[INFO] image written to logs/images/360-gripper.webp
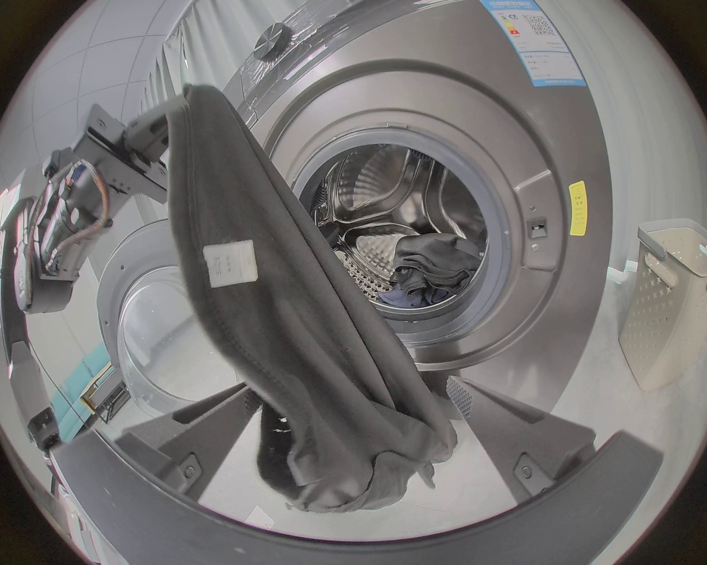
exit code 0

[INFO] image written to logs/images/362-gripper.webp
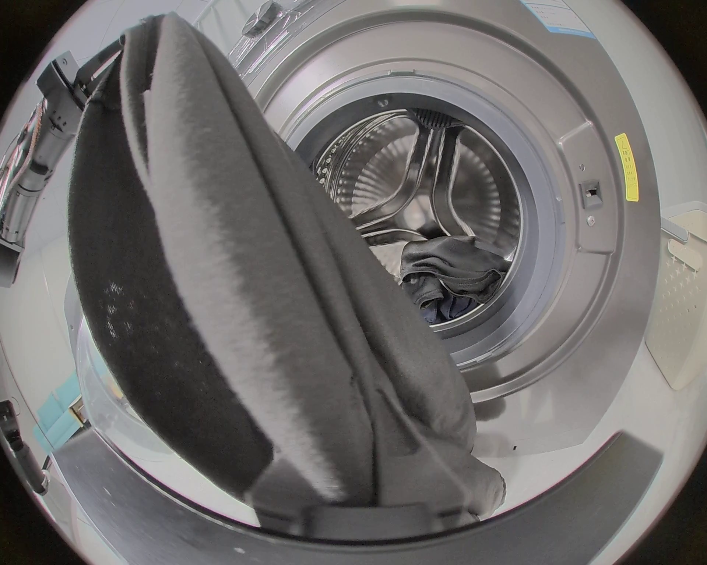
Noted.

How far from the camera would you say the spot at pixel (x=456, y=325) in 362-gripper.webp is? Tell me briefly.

Looks like 24.1cm.

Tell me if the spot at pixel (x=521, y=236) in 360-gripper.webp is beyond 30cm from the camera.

no

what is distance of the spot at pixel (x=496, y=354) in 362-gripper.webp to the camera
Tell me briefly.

16.9cm from the camera.

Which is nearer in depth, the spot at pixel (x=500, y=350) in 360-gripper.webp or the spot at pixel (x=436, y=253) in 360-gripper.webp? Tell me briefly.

The spot at pixel (x=500, y=350) in 360-gripper.webp, I think.

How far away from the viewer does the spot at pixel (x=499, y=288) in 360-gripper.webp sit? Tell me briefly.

Approximately 19.6cm.

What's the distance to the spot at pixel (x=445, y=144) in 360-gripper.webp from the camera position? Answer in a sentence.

The camera is 14.9cm from the spot at pixel (x=445, y=144) in 360-gripper.webp.

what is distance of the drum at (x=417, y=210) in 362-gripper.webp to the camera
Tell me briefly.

39.2cm, roughly.

